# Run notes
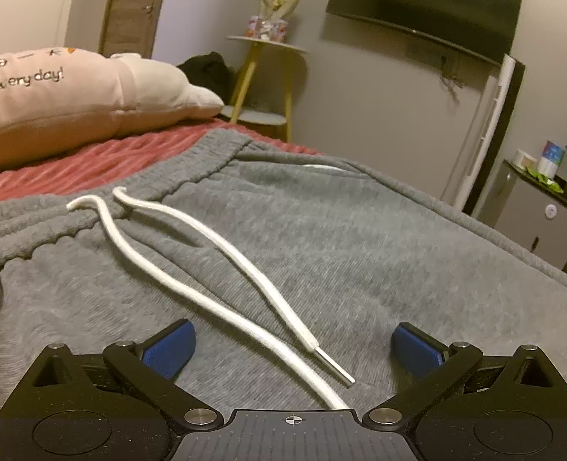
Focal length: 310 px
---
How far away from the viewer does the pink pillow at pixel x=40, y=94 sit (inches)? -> 8.5 inches.
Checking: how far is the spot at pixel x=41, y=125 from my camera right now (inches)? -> 9.1 inches.
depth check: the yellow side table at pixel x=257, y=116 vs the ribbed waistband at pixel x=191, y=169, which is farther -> The yellow side table.
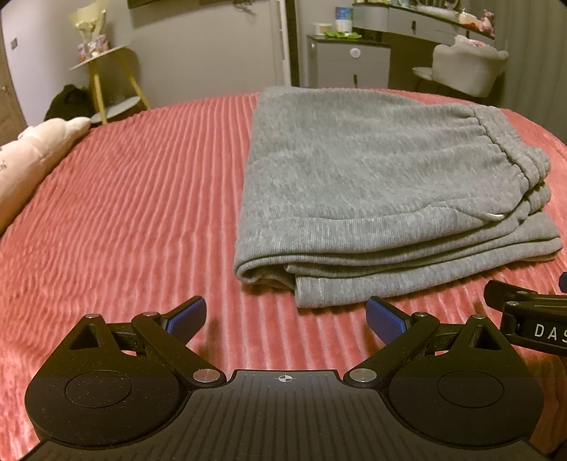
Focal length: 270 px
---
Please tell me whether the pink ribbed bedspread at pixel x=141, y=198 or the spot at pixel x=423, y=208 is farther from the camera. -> The pink ribbed bedspread at pixel x=141, y=198.
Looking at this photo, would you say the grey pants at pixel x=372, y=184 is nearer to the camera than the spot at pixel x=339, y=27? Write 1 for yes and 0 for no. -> 1
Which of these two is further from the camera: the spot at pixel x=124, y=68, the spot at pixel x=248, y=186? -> The spot at pixel x=124, y=68.
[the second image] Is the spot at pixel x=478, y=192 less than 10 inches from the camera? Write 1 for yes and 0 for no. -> 1
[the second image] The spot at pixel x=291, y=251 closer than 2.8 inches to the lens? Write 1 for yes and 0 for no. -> 0
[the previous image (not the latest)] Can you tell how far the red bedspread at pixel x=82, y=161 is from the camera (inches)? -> 10.3 inches.
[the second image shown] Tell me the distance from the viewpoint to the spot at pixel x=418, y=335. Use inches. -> 3.0 inches.
